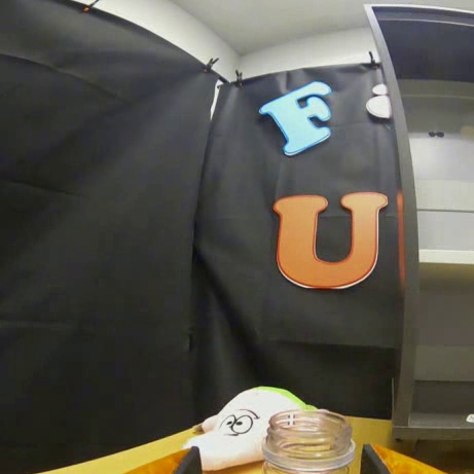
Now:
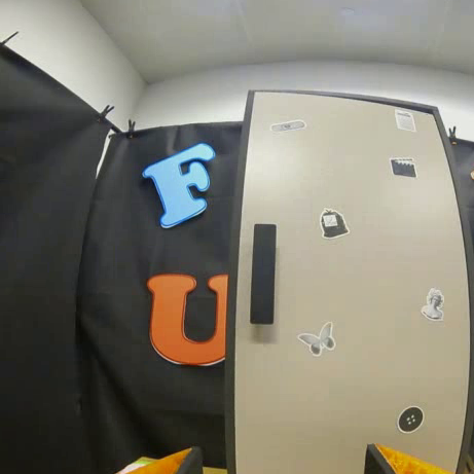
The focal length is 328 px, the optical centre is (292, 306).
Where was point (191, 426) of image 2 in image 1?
[314, 359]
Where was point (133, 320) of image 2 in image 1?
[257, 243]
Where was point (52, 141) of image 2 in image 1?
[162, 82]
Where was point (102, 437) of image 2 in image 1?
[208, 372]
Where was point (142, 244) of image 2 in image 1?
[265, 171]
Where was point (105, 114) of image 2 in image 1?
[211, 65]
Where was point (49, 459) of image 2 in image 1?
[140, 399]
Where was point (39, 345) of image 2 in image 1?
[147, 270]
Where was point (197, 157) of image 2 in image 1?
[314, 93]
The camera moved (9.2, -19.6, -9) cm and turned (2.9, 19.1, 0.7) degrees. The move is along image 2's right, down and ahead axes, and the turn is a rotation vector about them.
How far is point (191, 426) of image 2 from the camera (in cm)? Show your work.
In image 1: (314, 359)
Lens distortion: too large to triangulate
Estimated depth ≈ 86.0 cm
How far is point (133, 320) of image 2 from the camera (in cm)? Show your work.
In image 1: (257, 243)
Lens distortion: too large to triangulate
Estimated depth ≈ 90.8 cm
